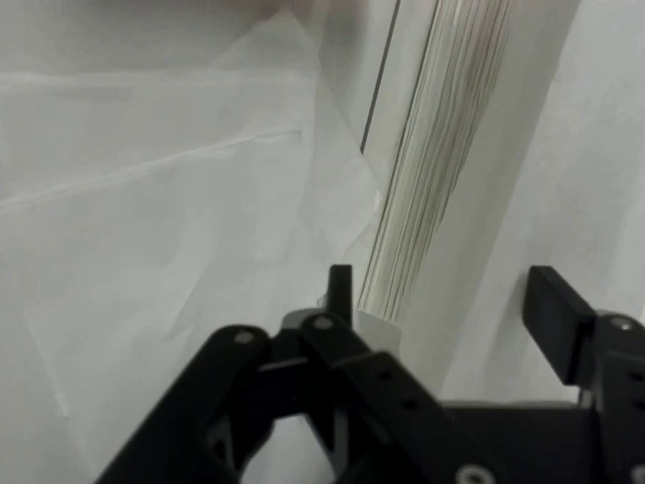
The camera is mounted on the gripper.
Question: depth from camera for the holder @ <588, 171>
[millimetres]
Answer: around 165 mm

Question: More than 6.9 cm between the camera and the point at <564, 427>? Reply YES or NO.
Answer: YES

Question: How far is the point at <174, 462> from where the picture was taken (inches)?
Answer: around 3.2 in

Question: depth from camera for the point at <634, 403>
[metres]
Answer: around 0.084 m

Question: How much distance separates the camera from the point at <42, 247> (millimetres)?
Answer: around 184 mm

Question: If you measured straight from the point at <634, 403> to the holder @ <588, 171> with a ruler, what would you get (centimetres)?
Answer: around 10.4 cm

